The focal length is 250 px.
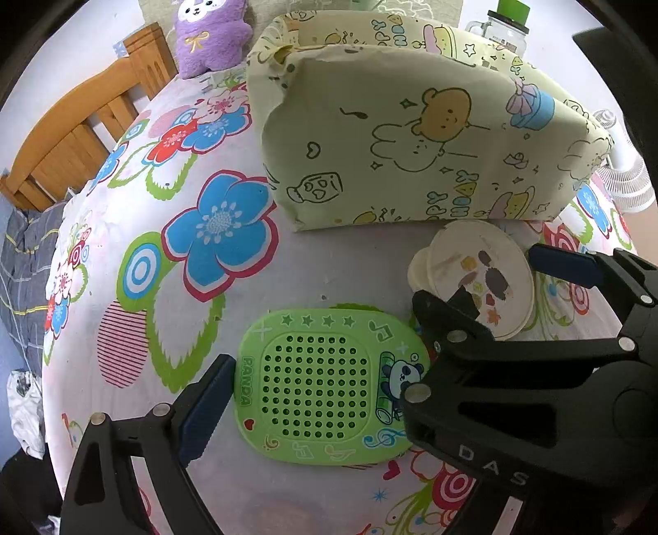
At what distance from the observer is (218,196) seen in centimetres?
15.2

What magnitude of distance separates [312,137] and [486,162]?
75mm

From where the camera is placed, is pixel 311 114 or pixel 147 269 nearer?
pixel 311 114

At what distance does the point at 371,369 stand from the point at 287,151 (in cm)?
9.4

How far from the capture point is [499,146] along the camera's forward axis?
0.247 ft

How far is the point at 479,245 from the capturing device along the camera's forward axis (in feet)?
0.404

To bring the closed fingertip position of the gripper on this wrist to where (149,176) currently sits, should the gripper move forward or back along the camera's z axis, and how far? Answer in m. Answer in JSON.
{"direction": "forward", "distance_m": 0.037}

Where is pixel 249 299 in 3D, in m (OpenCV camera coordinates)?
(-0.043, 0.006, 0.127)

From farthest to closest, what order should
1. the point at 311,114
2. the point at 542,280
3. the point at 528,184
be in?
1. the point at 542,280
2. the point at 528,184
3. the point at 311,114

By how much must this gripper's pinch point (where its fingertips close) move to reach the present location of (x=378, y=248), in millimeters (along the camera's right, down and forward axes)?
(26, -56, 5)

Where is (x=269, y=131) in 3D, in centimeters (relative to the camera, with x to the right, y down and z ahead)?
(-2.0, -5.1, 6.9)

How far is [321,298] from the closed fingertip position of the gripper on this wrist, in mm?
30

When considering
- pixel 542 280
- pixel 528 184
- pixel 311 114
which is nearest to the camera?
pixel 311 114

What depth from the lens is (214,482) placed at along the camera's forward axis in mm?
92

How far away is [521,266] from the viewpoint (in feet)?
0.388

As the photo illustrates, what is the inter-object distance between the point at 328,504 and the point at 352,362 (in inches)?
2.99

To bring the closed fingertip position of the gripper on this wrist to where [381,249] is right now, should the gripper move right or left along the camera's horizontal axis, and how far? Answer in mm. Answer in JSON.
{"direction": "right", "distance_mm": 27}

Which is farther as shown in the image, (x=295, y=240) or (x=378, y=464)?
(x=295, y=240)

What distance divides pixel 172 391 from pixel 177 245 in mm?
90

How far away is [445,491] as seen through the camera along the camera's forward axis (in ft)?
0.293

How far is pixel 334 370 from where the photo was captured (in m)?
0.106

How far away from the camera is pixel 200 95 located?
0.222 meters

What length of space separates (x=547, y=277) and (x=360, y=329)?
0.464 feet

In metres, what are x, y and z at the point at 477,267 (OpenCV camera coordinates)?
(0.077, -0.011, 0.118)

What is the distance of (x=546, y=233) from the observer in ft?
0.464

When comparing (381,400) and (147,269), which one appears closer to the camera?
(381,400)

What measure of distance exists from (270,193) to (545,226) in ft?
0.692
